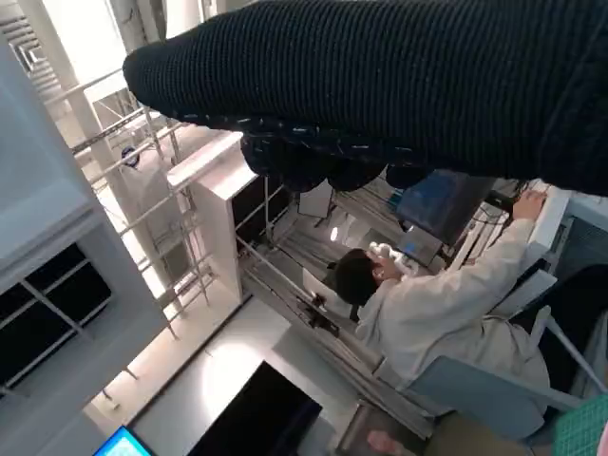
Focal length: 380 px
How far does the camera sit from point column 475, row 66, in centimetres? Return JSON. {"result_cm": 5.7}
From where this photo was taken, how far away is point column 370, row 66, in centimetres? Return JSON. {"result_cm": 6.3}
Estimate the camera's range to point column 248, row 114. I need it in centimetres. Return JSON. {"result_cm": 7.6}
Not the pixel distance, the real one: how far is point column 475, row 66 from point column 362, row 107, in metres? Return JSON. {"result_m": 0.018}
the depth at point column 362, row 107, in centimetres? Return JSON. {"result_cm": 6.6}
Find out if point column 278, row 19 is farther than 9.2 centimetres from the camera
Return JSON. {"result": false}
